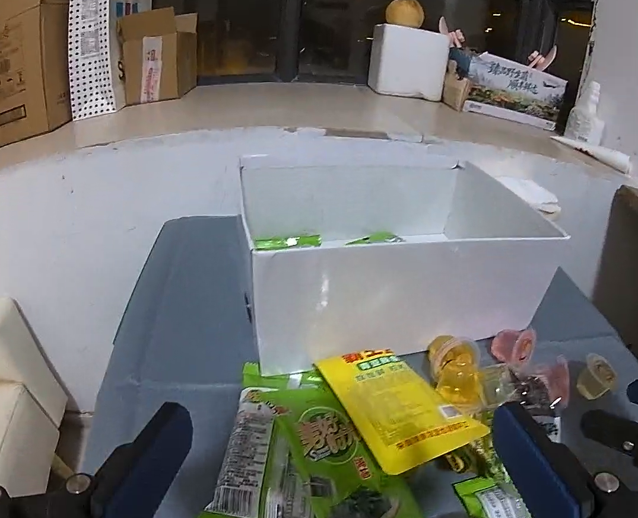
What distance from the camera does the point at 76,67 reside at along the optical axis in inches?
21.63

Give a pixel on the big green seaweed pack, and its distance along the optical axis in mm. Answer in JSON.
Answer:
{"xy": [351, 482], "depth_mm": 186}

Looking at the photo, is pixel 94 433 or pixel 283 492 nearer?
pixel 283 492

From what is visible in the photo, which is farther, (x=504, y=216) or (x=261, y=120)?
(x=261, y=120)

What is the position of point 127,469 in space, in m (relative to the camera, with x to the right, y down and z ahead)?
(-0.047, 0.048, 0.067)

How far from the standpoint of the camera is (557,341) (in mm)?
331

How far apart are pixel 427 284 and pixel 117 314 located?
0.563 m

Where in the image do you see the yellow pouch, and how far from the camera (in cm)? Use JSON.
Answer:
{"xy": [399, 411], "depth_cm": 21.8}

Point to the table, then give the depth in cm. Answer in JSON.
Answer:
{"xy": [161, 363], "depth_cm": 29.1}

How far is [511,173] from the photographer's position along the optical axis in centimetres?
52.7

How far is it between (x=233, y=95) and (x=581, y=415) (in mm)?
784

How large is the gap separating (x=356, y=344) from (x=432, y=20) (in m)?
0.980

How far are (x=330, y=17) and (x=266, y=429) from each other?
3.233 feet

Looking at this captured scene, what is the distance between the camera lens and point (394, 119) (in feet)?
1.866

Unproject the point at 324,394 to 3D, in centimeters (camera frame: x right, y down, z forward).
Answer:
(0.3, 9.4, 24.1)

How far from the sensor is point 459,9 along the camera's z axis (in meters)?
0.822

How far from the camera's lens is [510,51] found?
2.943 ft

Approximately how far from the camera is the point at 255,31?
2.739ft

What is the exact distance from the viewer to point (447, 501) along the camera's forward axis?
0.653 ft
